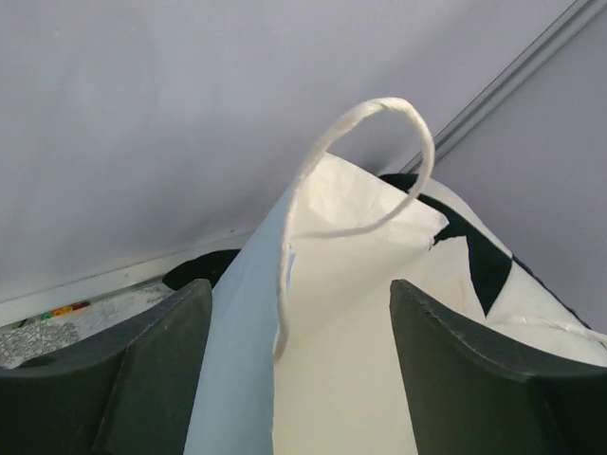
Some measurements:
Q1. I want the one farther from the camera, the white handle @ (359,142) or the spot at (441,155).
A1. the spot at (441,155)

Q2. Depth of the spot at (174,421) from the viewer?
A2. 0.11 meters

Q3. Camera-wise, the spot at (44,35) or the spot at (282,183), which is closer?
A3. the spot at (44,35)

